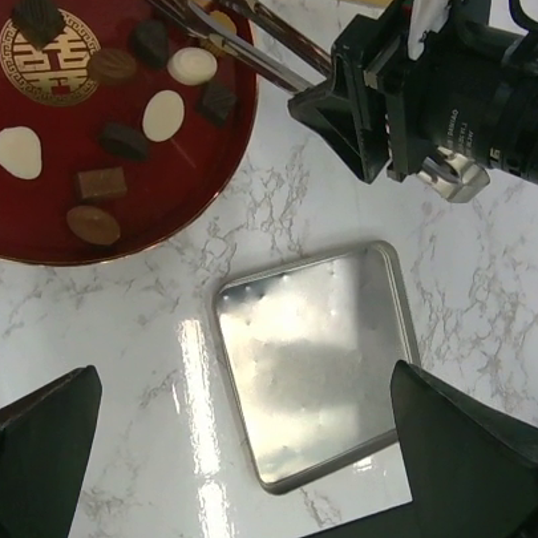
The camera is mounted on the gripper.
To nudge the round gold emblem with the gripper, which way should the gripper head, right or left, from the camera's view? Answer: Left.
If the goal is to get the round gold emblem nearer the photo's vertical midline, should I tap its right or left side? Answer: Left.
